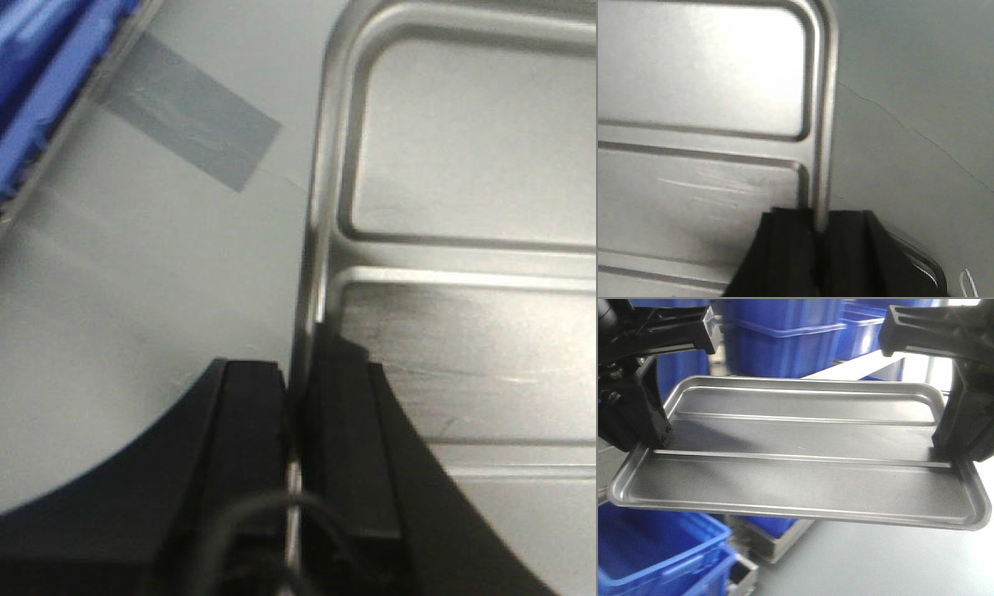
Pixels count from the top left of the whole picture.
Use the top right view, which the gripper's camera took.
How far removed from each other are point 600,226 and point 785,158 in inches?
2.57

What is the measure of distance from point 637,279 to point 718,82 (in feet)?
0.23

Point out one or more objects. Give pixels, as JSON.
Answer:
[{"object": "thin crack", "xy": [946, 153]}]

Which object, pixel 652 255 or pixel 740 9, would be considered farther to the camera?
pixel 652 255

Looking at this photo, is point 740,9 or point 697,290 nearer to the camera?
point 740,9

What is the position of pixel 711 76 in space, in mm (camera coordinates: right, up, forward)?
(-22, 19, 112)

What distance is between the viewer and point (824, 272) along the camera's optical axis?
90 millimetres

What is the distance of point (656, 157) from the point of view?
124mm

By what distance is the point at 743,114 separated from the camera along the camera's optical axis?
11.3cm

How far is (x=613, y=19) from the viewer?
0.365 ft

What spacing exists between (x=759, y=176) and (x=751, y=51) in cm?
3.4

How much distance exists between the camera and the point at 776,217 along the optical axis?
10.5cm

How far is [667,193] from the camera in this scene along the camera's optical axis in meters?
0.13

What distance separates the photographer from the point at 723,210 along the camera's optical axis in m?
0.13

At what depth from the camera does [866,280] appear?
88 mm

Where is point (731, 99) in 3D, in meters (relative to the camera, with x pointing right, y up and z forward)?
(-0.017, 0.013, 0.112)

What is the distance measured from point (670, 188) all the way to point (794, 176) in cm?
3.8
